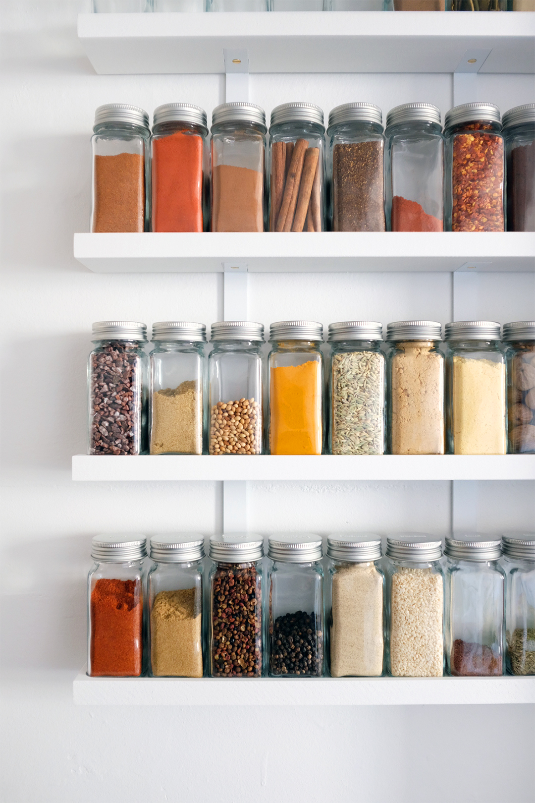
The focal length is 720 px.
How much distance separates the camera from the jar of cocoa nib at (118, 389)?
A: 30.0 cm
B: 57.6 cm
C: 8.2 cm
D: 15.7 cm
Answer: B
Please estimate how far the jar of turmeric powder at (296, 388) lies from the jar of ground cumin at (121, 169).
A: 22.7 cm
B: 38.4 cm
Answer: A
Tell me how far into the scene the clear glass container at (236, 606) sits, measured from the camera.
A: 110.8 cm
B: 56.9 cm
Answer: B
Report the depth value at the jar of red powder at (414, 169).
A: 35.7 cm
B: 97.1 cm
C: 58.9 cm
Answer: C
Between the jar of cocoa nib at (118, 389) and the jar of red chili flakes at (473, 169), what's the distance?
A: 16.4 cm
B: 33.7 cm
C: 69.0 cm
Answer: B
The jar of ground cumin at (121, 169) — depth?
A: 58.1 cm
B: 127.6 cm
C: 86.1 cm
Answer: A
